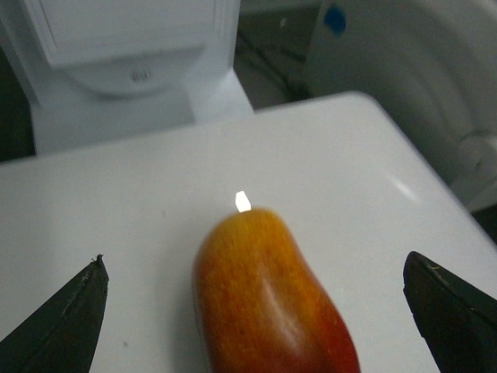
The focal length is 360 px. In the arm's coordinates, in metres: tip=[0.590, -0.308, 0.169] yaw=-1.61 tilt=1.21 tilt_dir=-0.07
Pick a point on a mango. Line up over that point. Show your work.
Mango: pixel (276, 322)
Where the gripper would land: (237, 328)
Gap right in the image: about 0.015 m
Gap up in the image: about 0.002 m
Image right, in the arm's axes = (cos(yaw), sin(yaw)) = (cos(-1.61), sin(-1.61)) = (-0.039, -0.999)
Image up, in the arm's axes = (-sin(yaw), cos(yaw)) = (0.999, -0.039)
Move = gap right * image right + gap up * image up = 0.015 * (-0.039, -0.999) + 0.002 * (0.999, -0.039) = (0.001, -0.015) m
Target = tip + move = (0.590, -0.308) + (0.001, -0.015) = (0.591, -0.323) m
Distance to move = sqrt(0.001^2 + (-0.015)^2) = 0.015 m
Lined up before the move (within 0.02 m)? 0.015 < 0.02, so yes
